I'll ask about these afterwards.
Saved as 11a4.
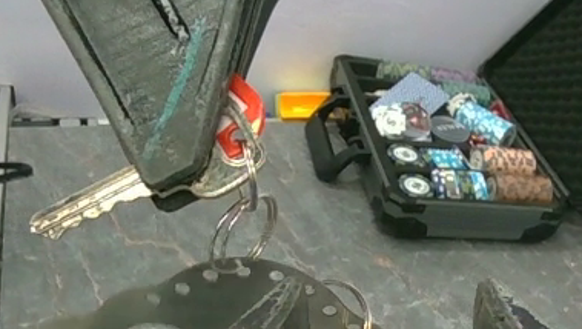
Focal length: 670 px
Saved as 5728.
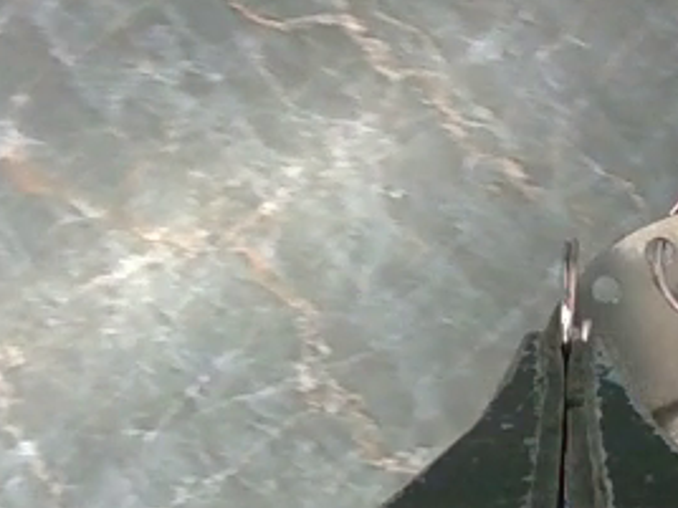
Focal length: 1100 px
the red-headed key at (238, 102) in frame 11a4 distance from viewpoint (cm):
17
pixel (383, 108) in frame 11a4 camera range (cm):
79
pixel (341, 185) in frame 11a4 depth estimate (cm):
75
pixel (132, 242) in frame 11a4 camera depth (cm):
63
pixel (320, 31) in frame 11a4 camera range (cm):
89
